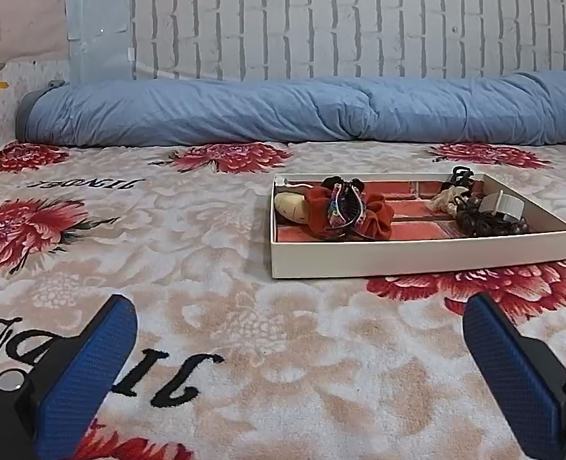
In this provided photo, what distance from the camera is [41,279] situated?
34.2cm

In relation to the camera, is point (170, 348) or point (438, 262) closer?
point (170, 348)

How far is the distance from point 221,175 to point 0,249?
1.332 ft

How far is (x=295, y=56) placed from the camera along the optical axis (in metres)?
1.298

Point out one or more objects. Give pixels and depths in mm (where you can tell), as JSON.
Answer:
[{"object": "patterned hair clip", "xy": [346, 204], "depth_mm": 420}, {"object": "shallow cream box", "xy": [420, 256], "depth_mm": 353}, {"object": "rolled blue duvet", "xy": [336, 111], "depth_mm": 941}, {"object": "floral blanket", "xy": [233, 323], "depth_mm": 300}, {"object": "dark bead bracelet", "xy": [481, 222]}]

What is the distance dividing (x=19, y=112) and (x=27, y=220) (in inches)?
28.82

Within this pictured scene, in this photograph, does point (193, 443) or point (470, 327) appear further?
point (193, 443)

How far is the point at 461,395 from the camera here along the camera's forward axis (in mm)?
216

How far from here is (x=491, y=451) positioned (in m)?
0.170

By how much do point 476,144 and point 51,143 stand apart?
117.8cm

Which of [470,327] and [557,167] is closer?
[470,327]

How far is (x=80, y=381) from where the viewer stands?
0.264ft

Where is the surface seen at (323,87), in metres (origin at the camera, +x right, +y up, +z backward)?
(0.103, 0.366, -0.974)

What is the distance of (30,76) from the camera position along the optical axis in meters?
1.014

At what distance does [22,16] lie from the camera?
2.987 ft

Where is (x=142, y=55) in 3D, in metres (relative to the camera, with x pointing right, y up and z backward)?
(-0.528, 0.634, -1.305)

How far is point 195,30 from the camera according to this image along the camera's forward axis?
4.163 ft

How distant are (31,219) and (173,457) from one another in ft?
1.452
